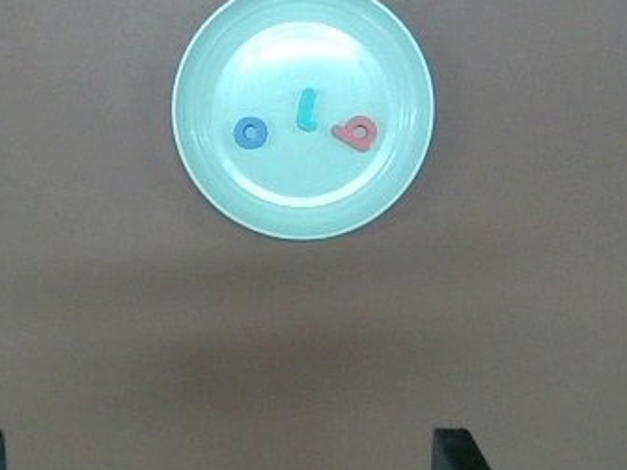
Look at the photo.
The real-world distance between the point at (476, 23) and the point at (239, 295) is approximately 28.7 cm.
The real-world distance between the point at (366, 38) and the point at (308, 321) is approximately 23.1 cm.
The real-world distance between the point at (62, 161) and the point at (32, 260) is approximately 8.4 cm.
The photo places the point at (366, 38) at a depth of 55.2 cm.
